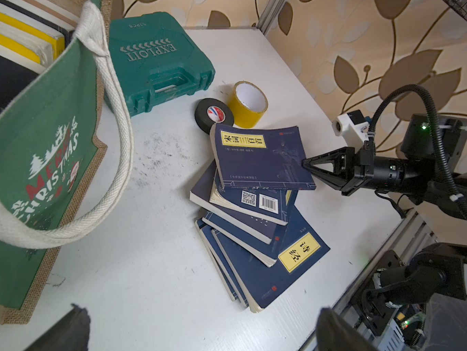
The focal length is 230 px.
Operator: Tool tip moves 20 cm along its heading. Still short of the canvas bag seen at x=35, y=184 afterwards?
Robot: Nope
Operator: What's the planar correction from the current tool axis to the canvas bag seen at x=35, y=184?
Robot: Left: 12.8 cm; up: 1.2 cm
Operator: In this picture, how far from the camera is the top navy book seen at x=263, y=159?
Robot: 42.7 cm
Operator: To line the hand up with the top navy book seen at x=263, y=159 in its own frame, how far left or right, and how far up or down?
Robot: Right: 11.3 cm; down: 5.7 cm
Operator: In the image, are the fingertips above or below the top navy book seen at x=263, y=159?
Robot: Below
